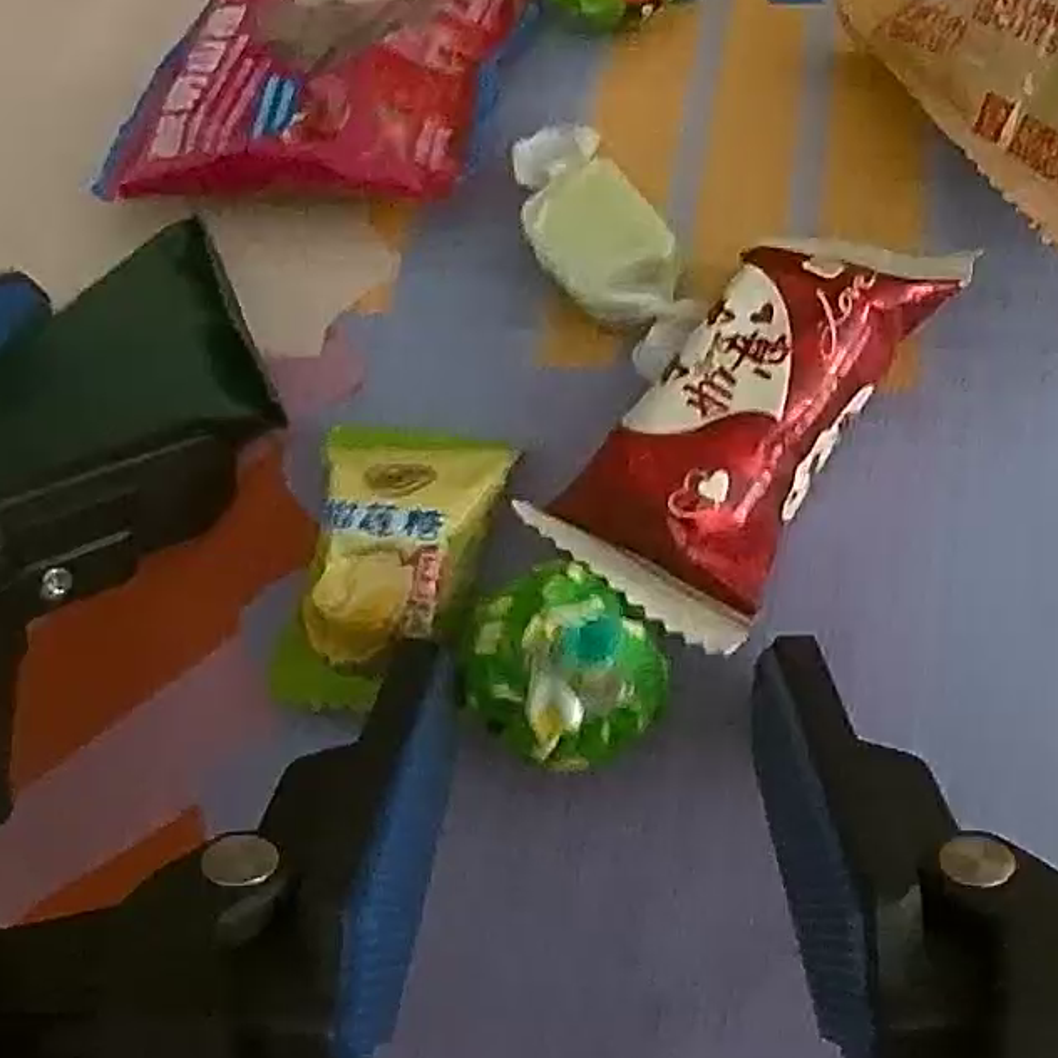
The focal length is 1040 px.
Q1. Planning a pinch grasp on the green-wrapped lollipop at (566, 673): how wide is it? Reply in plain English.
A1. My estimate is 25 millimeters.

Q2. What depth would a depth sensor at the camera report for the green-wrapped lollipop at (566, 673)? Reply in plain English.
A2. 114 millimeters, roughly.

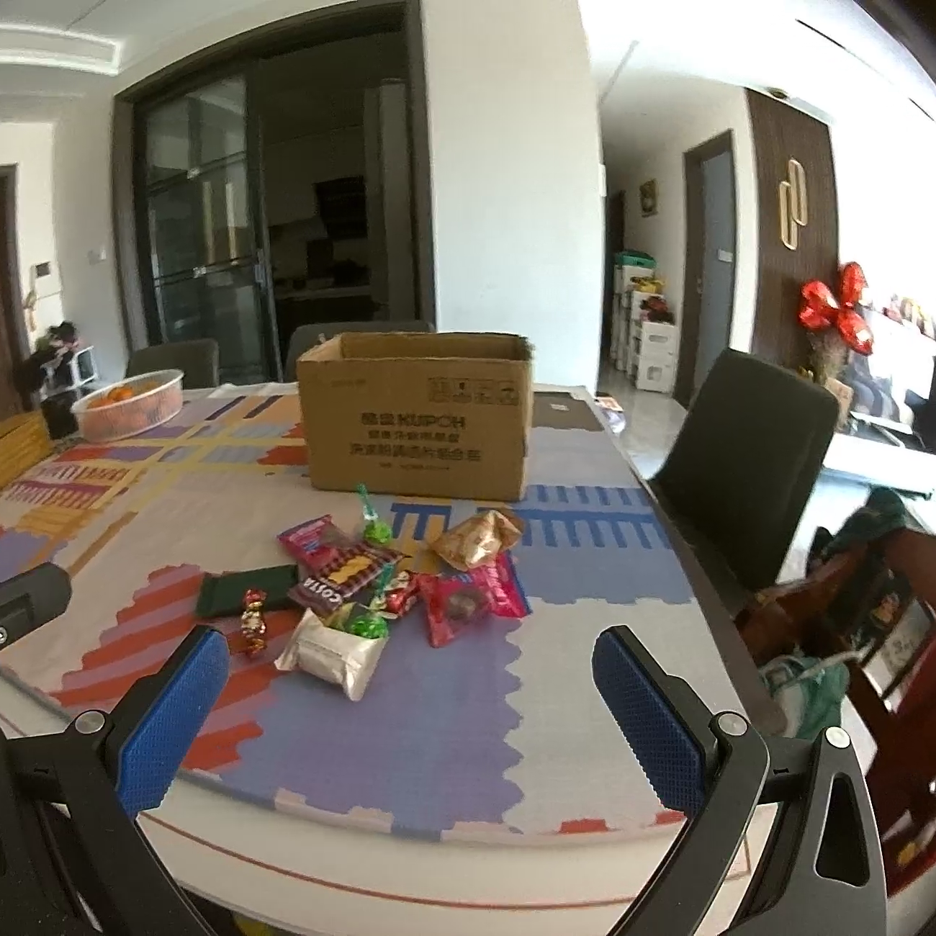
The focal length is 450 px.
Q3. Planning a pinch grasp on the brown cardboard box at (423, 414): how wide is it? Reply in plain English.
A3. My estimate is 228 millimeters.

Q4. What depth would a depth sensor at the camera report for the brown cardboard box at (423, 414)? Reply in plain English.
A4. 420 millimeters, roughly.

